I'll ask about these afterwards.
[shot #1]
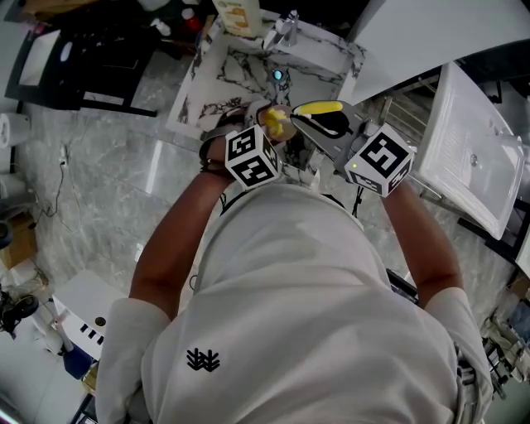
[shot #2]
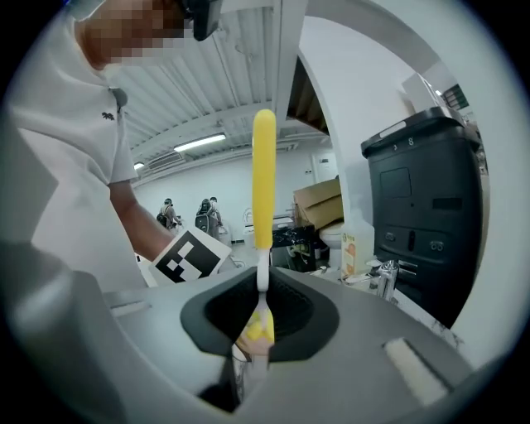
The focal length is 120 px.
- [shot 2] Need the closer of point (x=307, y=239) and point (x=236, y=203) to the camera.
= point (x=307, y=239)
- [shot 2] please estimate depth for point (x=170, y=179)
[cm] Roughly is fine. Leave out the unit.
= 361
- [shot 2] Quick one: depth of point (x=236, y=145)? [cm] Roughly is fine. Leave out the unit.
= 345
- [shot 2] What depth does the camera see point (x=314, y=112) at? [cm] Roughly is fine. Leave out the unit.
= 198
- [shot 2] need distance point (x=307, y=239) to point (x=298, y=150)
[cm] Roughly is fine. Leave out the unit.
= 323
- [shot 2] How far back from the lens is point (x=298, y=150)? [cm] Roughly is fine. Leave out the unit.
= 349
